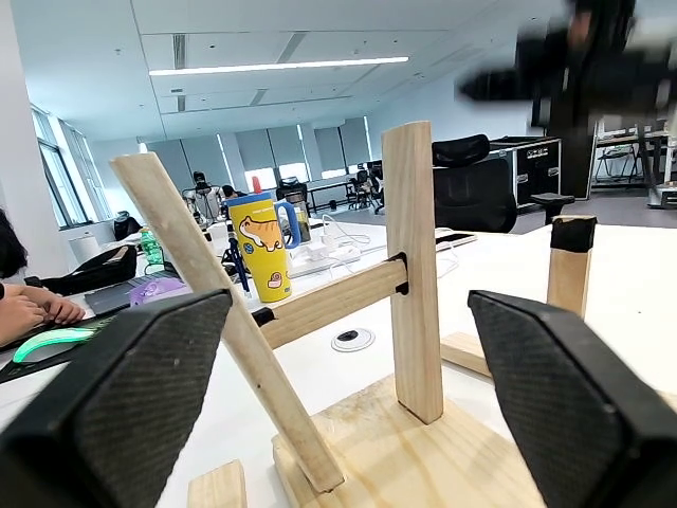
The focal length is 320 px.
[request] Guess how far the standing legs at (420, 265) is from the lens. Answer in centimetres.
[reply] Roughly 22.3 centimetres.
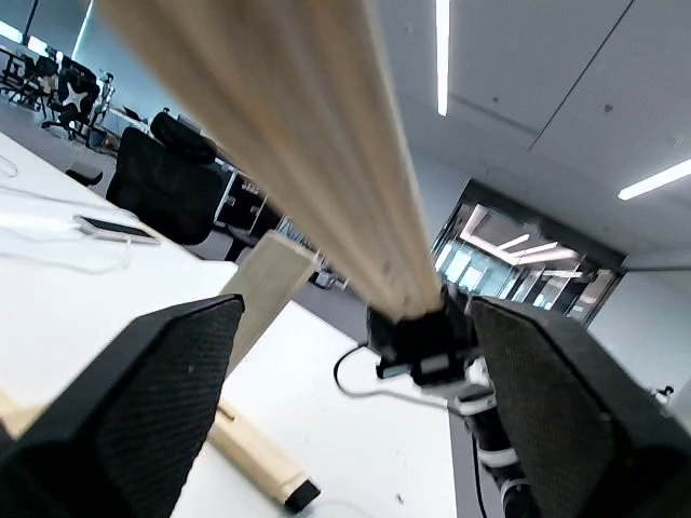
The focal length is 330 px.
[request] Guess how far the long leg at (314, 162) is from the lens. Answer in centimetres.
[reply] Roughly 8.3 centimetres.
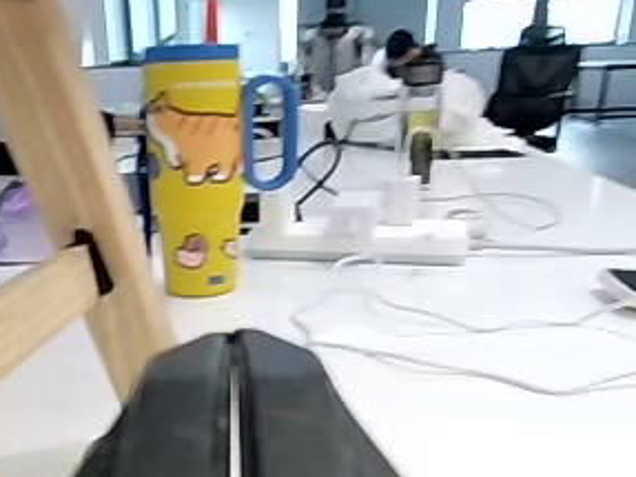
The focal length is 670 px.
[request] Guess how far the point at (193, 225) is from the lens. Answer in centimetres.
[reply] Roughly 55.9 centimetres.
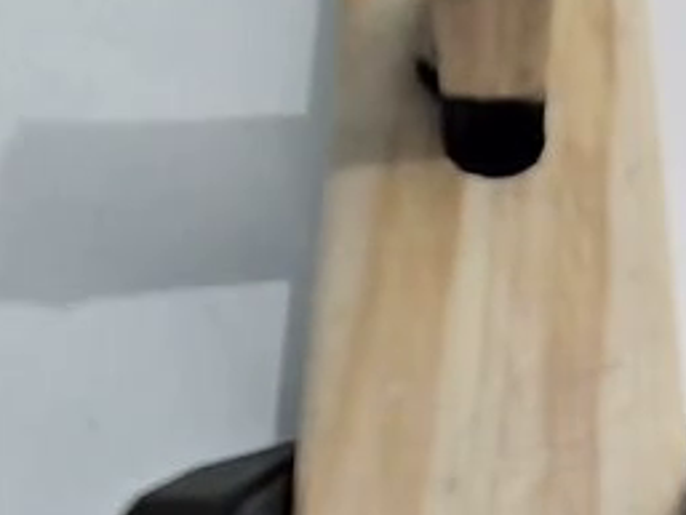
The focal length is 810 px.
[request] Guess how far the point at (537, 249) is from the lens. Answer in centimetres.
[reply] Roughly 9.5 centimetres.
